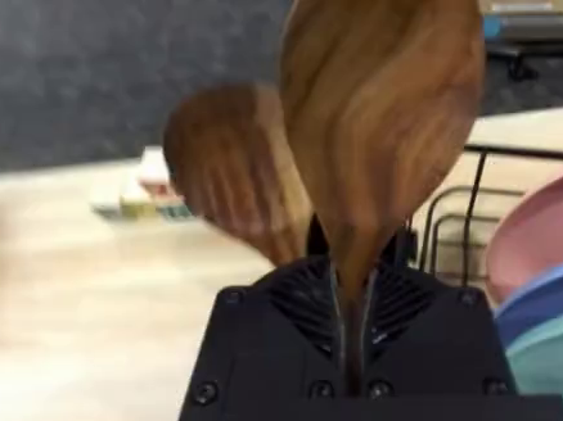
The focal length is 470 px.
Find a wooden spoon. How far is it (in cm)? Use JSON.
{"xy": [230, 162], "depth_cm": 21.5}
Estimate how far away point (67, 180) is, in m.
0.47
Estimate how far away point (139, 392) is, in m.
0.36
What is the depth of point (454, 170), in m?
0.44
